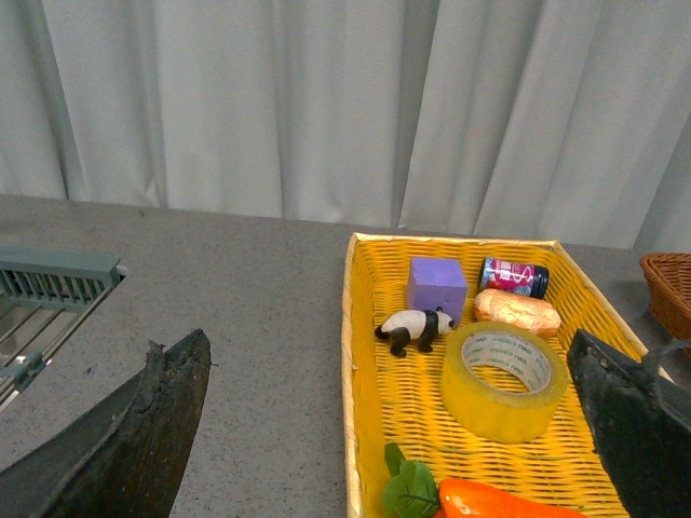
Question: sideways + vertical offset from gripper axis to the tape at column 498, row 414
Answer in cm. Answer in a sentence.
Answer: To line the gripper up with the tape at column 498, row 414 in its own frame, it should move 12.3 cm to the right and 23.1 cm down.

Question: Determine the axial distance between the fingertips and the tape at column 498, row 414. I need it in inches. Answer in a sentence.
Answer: Along the gripper's pointing direction, the tape at column 498, row 414 lies ahead of the fingertips by 7.0 in.

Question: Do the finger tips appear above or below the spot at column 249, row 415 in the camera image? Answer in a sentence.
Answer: In the camera image, the finger tips are above the spot at column 249, row 415.

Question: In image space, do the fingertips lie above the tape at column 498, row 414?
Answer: Yes.

